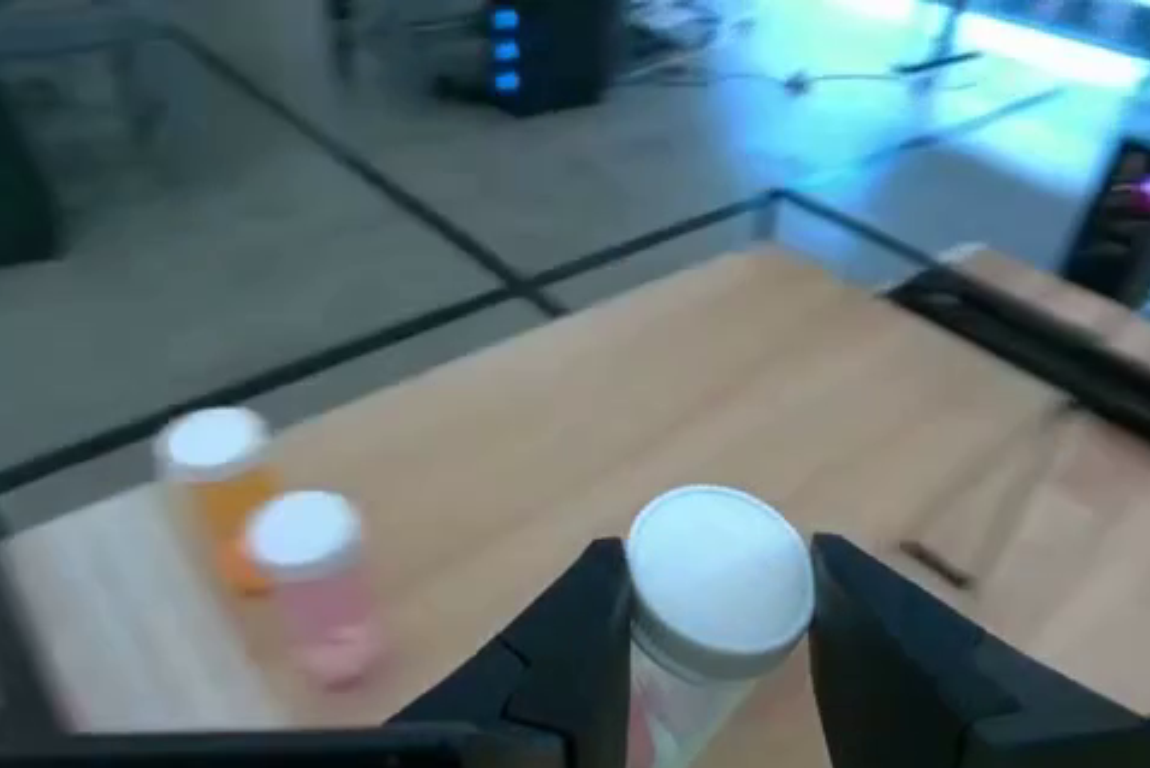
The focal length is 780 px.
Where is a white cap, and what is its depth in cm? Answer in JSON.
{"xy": [718, 554], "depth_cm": 10.4}
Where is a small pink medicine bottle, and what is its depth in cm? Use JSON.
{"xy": [306, 526], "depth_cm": 20.3}
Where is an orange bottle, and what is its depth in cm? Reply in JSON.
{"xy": [210, 446], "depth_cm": 22.5}
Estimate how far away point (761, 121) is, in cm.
340.7
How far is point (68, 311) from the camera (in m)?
2.066
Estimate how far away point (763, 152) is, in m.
3.147
